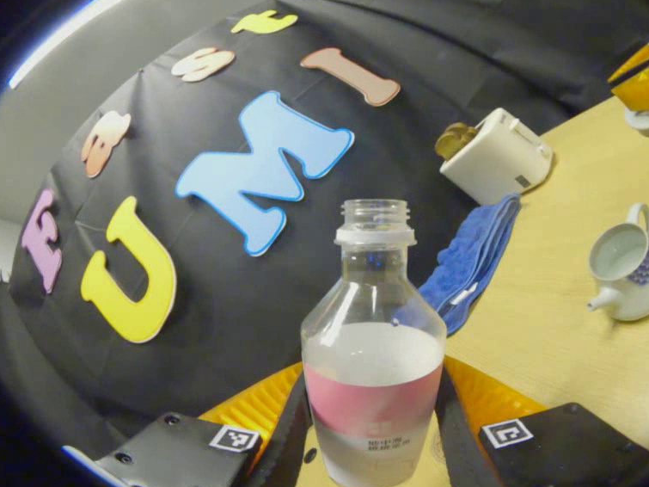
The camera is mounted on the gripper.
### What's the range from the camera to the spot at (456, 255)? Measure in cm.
52.6 centimetres.

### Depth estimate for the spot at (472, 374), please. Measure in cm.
10.0 centimetres.

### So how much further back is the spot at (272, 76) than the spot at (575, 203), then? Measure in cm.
36.5 centimetres.

